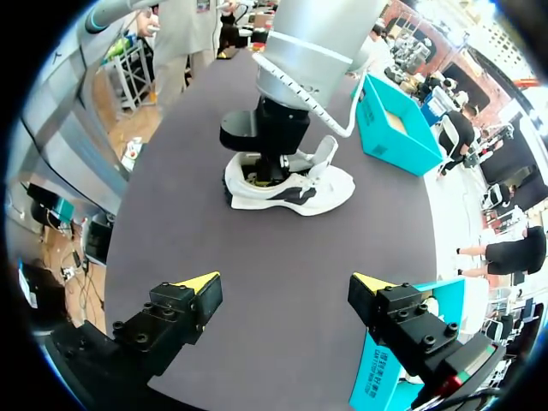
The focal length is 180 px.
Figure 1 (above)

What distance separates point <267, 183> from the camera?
32.6 centimetres
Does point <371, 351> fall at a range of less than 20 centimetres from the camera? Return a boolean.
False
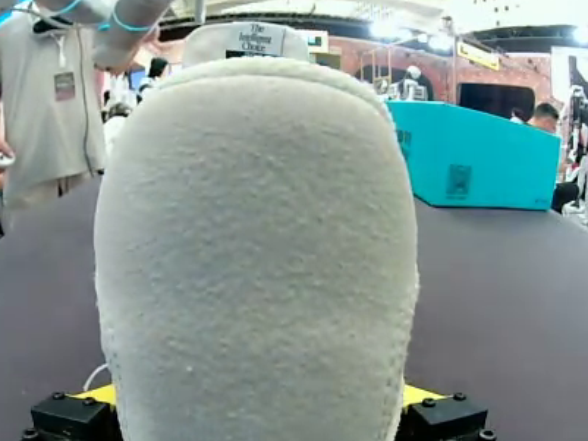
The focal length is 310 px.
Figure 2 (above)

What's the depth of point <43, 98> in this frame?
68.5 centimetres
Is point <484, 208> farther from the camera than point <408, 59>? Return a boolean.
False
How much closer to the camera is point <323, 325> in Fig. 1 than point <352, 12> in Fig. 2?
509.7 centimetres
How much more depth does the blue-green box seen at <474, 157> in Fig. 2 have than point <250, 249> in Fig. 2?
32.5 centimetres
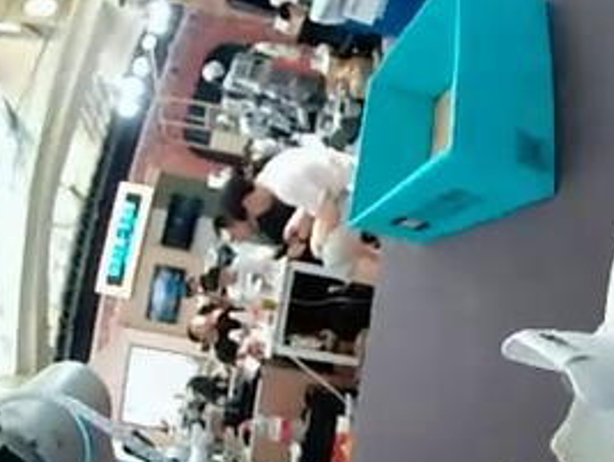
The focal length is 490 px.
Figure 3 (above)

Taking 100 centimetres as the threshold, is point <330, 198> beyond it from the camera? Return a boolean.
True
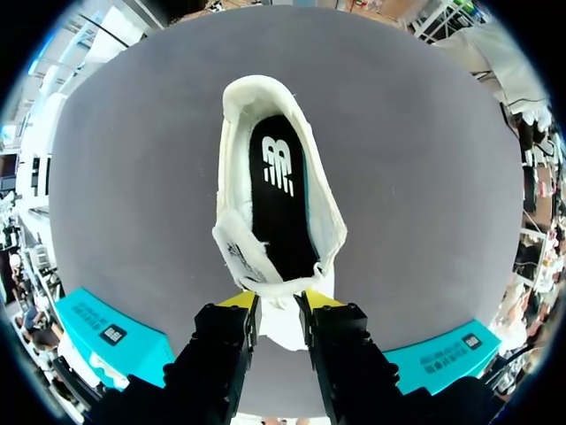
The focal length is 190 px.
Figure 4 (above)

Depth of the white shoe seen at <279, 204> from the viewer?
18.4 centimetres
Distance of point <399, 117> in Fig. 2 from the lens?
46.3 centimetres
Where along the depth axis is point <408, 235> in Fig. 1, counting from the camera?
46.0 centimetres
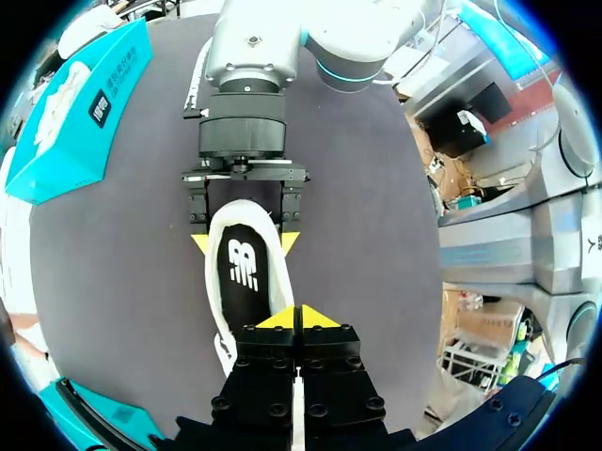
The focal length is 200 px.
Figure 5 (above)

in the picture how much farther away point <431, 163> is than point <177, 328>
130.2 centimetres
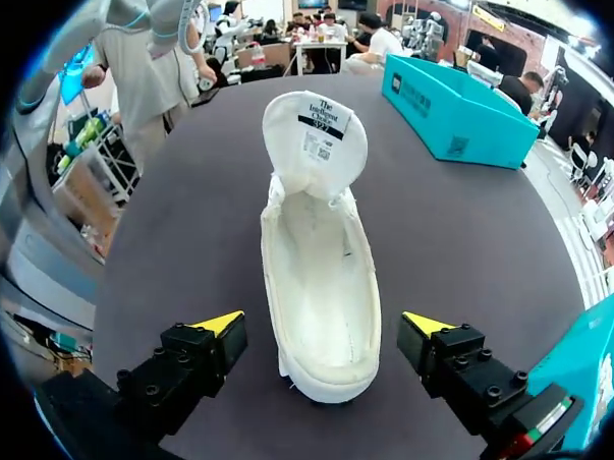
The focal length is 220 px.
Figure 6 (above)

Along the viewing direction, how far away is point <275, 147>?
14.8 centimetres
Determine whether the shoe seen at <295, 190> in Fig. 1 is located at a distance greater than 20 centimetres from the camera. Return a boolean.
True
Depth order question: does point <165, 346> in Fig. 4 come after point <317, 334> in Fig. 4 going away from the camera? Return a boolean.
True
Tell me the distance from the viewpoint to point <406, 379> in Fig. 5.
29.8 centimetres
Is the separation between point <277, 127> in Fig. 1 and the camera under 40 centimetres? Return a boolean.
True
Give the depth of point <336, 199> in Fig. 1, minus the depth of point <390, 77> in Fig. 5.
-98.2 centimetres
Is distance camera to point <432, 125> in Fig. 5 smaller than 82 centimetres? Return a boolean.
False
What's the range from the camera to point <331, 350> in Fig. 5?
7.1 centimetres
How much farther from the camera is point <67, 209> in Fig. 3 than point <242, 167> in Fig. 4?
615.4 centimetres
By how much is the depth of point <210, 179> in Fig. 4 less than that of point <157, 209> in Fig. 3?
622.0 centimetres
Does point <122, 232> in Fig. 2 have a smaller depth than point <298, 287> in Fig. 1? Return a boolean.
True
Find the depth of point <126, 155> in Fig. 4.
22.2 centimetres
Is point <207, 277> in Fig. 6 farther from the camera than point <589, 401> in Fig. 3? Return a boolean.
True
